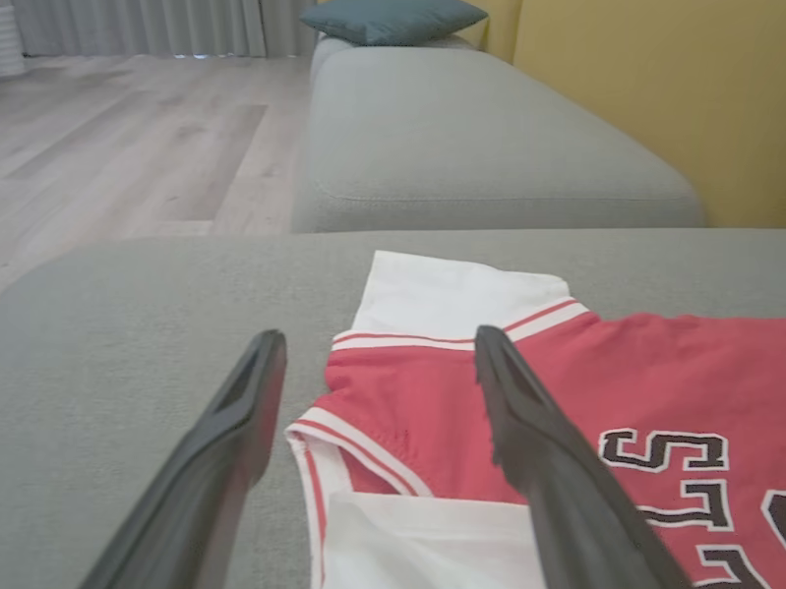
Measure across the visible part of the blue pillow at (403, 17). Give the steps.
Actual size ≈ 63.8 cm
Edges: (301, 17), (485, 17)
Size in pixels = 485 - 301 = 184 px
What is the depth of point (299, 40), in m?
3.31
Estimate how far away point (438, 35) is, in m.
1.57
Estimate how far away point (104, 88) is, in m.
2.44
